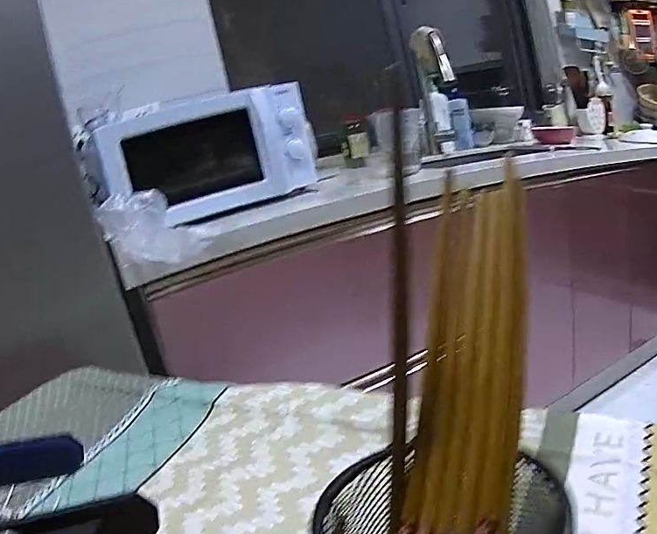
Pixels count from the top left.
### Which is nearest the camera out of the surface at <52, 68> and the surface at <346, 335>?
the surface at <52, 68>

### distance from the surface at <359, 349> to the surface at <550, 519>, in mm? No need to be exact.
919 mm

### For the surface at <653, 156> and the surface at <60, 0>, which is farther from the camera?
the surface at <653, 156>

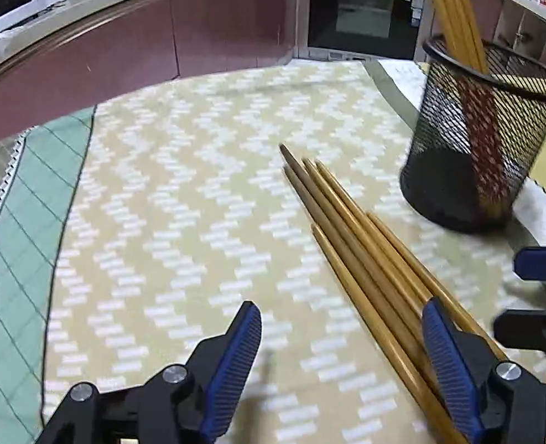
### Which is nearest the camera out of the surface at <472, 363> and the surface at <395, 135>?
the surface at <472, 363>

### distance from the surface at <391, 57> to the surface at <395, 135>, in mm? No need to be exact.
2166 mm

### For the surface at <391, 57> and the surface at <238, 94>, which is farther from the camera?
the surface at <391, 57>

